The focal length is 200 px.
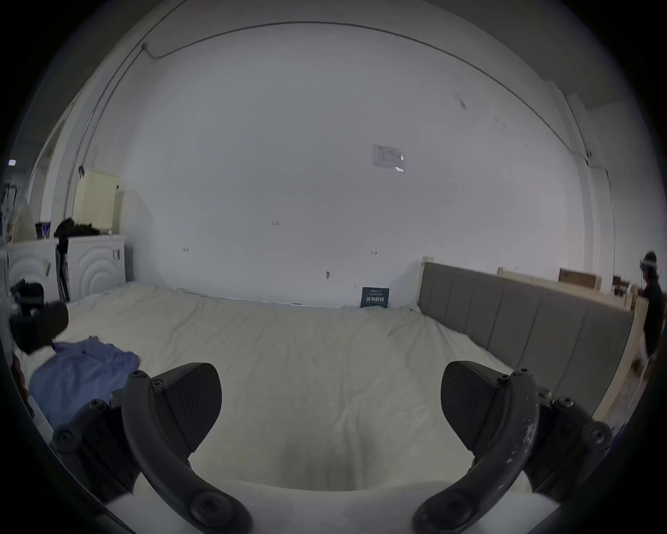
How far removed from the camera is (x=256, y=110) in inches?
39.46

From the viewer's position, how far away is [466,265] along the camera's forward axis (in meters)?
1.264

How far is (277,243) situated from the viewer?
113.7cm

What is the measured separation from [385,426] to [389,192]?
119.1 cm

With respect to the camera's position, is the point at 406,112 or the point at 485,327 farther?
the point at 406,112

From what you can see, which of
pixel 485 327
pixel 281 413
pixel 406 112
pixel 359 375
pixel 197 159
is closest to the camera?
pixel 281 413

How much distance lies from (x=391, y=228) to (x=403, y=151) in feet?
1.815

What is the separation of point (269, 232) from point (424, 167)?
1.112 m

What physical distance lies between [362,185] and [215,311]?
3.516 ft

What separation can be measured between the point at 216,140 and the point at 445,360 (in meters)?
1.713

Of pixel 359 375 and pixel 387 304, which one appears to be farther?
pixel 387 304

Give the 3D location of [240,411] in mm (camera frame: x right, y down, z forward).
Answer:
(-194, 299, 311)

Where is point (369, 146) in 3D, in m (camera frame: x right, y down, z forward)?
(0.232, -0.780, 1.111)

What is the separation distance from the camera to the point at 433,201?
1.189 metres

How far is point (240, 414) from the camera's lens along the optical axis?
30.1cm

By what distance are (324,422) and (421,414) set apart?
0.723 ft

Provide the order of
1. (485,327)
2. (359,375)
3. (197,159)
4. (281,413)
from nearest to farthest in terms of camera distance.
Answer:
(281,413)
(359,375)
(485,327)
(197,159)

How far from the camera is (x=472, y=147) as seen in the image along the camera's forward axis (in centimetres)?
116.2

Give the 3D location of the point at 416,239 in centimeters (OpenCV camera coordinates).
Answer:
(53.8, -18.5, 120.9)

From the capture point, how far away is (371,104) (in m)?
1.067

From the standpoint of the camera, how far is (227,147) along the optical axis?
40.31 inches

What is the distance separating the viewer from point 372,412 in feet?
1.177

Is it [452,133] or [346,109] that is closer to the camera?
[346,109]
